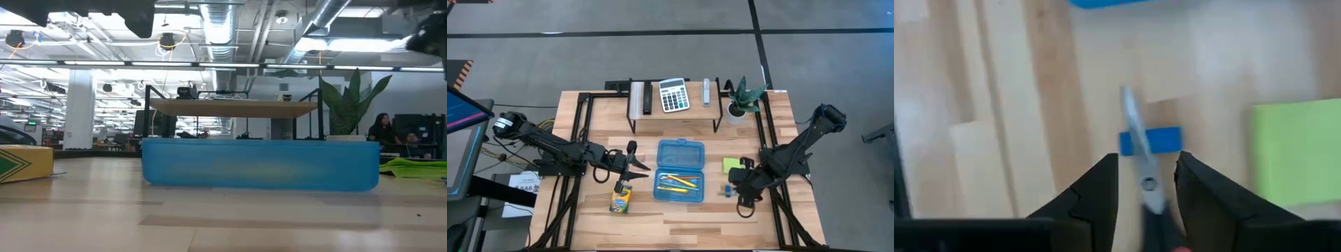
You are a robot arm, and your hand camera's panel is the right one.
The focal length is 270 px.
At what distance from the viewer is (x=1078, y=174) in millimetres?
230

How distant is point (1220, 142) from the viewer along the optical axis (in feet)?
0.698

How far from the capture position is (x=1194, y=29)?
213 mm

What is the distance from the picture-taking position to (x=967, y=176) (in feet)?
0.805

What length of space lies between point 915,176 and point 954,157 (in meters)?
0.045

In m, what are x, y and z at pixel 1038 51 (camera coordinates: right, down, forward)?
(-0.068, -0.064, 0.232)

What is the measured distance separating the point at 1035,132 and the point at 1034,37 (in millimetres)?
82

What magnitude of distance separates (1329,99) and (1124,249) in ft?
0.641

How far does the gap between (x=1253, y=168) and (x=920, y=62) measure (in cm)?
30.5

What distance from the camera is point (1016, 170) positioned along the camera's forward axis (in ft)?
0.781

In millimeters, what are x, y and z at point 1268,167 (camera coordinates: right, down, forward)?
(109, 30, 194)

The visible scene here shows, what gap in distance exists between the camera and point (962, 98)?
24.4 centimetres

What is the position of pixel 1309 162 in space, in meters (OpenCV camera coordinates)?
(0.143, 0.027, 0.198)

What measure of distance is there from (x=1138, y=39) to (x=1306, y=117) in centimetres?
14.2

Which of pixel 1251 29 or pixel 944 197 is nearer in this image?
pixel 1251 29

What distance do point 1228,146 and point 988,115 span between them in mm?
205

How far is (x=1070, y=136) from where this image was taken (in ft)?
0.755

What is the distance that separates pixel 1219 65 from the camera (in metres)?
0.211

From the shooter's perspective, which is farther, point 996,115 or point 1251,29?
point 996,115

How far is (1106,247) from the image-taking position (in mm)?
72
